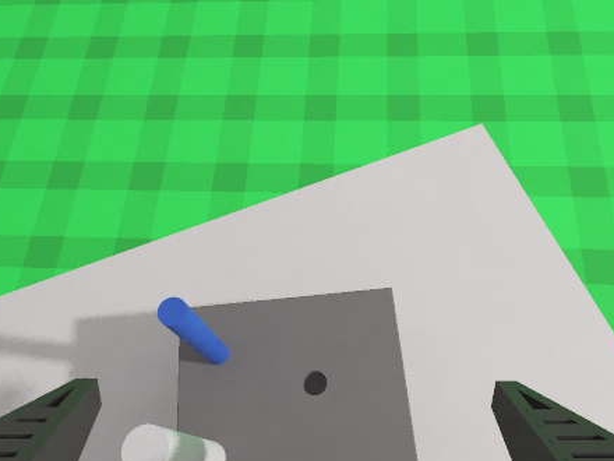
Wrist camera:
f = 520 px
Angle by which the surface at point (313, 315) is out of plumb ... 90°
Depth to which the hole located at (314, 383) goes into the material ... 0.6 cm
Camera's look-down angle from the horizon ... 64°
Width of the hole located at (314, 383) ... 0.9 cm
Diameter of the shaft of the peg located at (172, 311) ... 0.8 cm
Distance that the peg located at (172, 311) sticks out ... 5.2 cm
